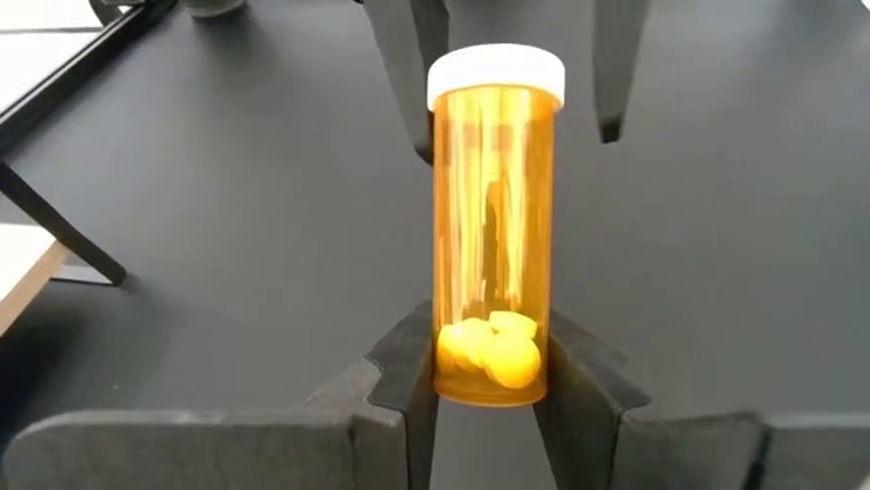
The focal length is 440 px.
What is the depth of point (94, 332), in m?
0.249
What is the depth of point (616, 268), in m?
0.235
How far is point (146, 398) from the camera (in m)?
0.220
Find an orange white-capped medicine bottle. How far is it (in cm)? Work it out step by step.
Pixel: (496, 82)
Endpoints: (477, 405), (498, 45)
Apparent size = √((498 - 477)² + (405 - 45)²) = 361 px
True size ≈ 6.6 cm
Distance = focal length · true size / apparent size = 440 · 6.6 / 361 = 8.0 cm
